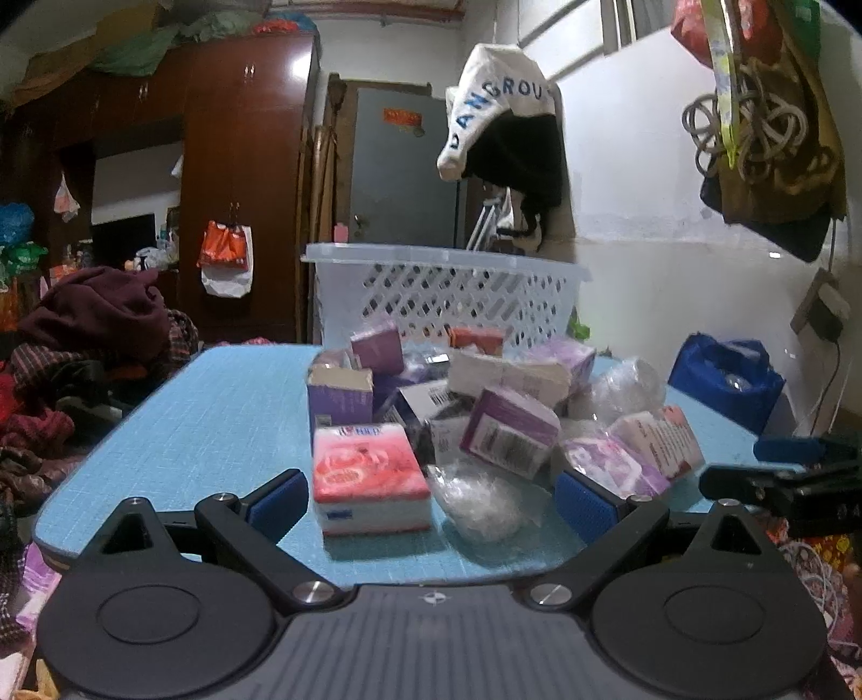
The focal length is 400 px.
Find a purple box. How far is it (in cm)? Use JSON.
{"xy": [509, 428], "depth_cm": 18.7}
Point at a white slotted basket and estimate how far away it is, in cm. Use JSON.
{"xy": [447, 294], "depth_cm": 35.2}
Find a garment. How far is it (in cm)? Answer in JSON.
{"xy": [507, 130], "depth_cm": 120.8}
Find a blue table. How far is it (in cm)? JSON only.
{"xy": [205, 410], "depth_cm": 29.5}
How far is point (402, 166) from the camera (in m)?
2.490
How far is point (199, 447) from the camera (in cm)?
24.1
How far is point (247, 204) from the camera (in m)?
2.074
